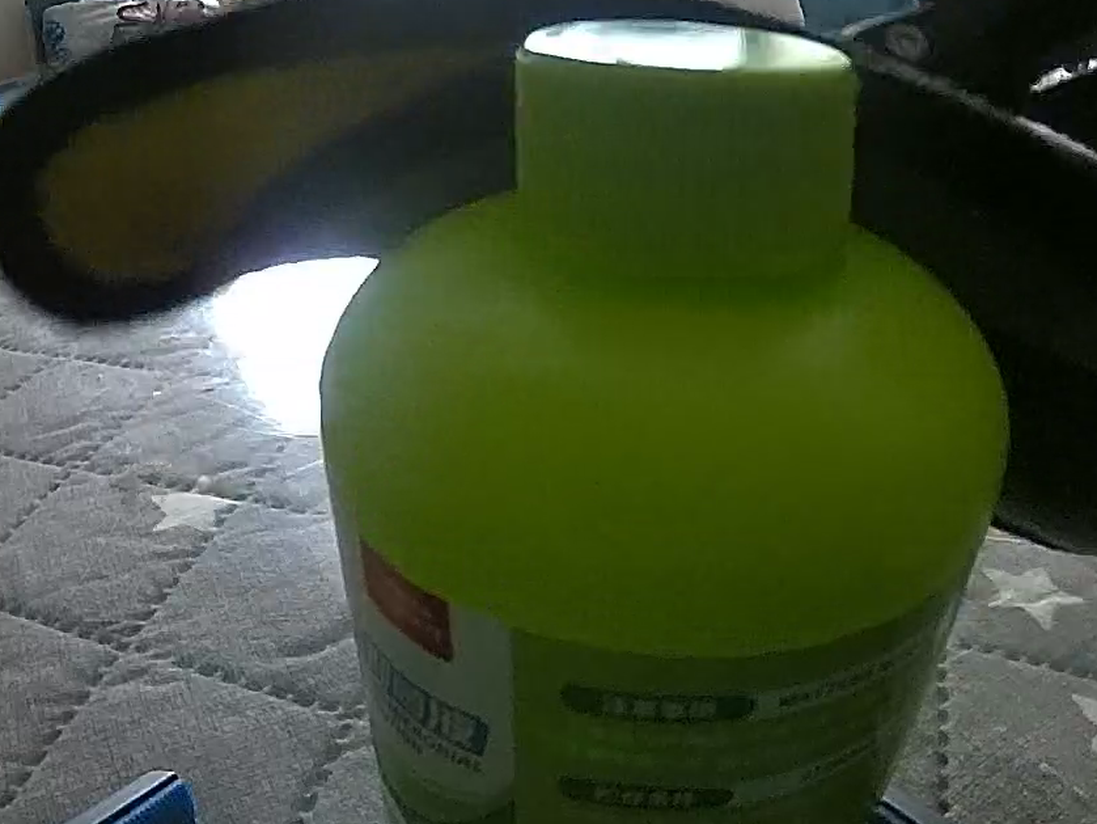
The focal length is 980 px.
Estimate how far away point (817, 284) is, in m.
0.076
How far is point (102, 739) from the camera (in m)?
0.166
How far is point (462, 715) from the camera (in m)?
0.090
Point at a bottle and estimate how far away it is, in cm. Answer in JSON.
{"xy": [663, 448], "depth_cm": 7.2}
